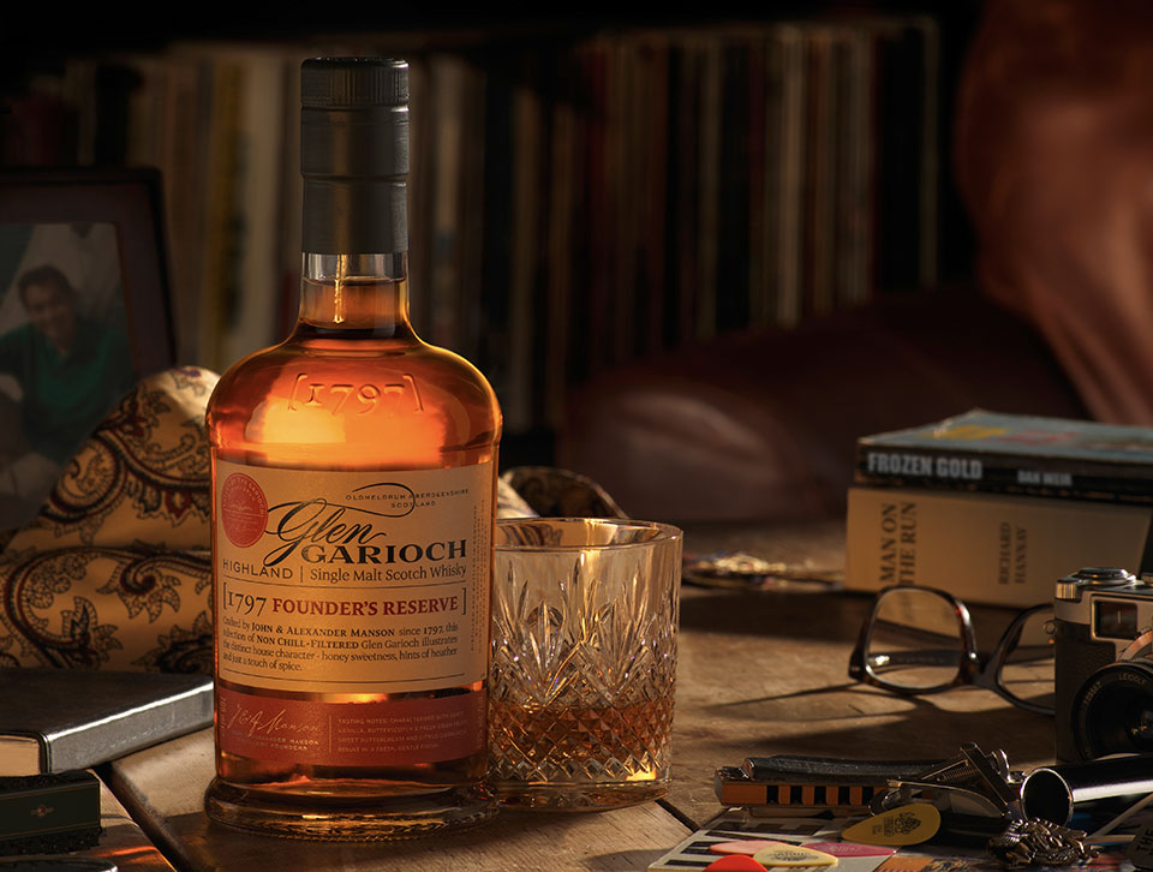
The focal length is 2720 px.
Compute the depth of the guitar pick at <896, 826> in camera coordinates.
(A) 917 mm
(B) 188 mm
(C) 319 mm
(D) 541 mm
A
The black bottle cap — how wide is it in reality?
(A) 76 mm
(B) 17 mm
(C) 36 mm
C
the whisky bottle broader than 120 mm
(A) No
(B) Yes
A
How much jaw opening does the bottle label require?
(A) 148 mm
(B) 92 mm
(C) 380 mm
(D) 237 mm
B
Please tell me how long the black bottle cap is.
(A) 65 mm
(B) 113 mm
A
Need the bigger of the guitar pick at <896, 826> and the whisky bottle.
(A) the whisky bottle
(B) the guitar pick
A
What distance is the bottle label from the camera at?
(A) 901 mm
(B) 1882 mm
A
